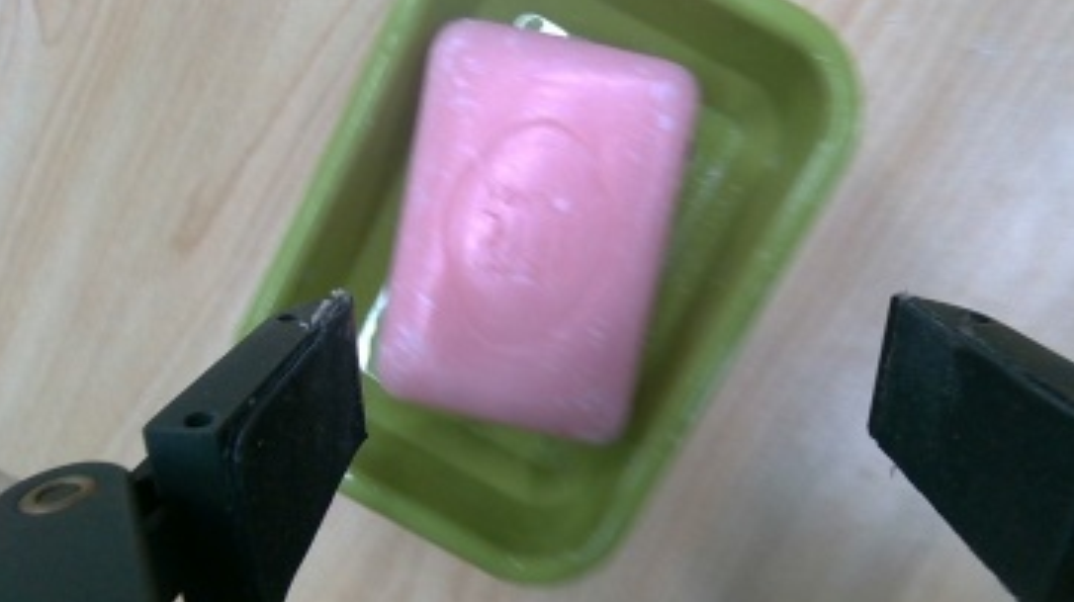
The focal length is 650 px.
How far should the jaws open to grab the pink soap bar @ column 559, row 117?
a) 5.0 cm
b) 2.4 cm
a
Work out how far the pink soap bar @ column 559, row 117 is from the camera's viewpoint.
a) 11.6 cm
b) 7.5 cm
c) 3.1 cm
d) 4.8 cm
a
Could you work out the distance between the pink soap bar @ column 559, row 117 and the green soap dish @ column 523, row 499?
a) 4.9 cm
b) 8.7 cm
b
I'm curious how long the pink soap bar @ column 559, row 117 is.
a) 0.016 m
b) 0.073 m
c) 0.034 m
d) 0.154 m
b
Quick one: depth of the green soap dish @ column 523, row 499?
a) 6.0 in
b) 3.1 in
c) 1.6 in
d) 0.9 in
a
